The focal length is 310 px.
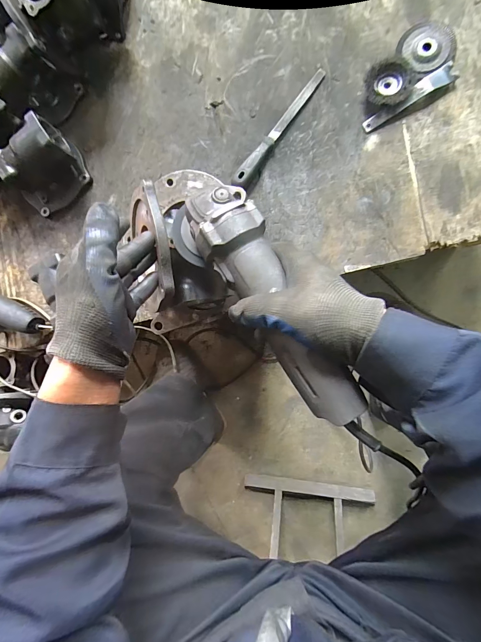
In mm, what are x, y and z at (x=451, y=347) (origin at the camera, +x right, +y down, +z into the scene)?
(145, 18, 210)

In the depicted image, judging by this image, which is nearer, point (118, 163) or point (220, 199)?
point (220, 199)

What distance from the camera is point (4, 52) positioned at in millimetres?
574

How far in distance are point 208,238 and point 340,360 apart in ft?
0.542

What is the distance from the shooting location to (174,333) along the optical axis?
77.9 centimetres

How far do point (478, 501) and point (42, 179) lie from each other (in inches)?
32.35

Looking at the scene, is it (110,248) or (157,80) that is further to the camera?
(157,80)

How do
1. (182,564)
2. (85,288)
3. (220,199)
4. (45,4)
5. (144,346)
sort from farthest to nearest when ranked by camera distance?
(144,346) > (45,4) > (182,564) > (220,199) > (85,288)

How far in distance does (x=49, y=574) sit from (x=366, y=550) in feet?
1.143

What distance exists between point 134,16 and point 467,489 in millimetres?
947

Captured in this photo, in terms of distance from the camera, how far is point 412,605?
0.314m

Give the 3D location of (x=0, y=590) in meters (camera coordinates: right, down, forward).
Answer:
(-0.164, 0.185, 0.210)

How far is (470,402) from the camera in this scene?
7.79 inches

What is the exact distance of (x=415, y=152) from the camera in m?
0.554

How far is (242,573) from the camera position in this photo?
0.381 meters

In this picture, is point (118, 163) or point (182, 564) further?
point (118, 163)

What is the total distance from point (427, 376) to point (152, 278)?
28.8cm

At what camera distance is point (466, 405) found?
19.9 centimetres

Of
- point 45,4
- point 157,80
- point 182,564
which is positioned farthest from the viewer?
point 157,80

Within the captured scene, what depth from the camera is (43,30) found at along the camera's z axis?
0.539 metres

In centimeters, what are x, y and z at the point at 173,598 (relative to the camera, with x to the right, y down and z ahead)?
(-7.4, 30.8, 34.1)

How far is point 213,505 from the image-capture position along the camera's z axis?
2.429 feet

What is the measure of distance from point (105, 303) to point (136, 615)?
327 millimetres
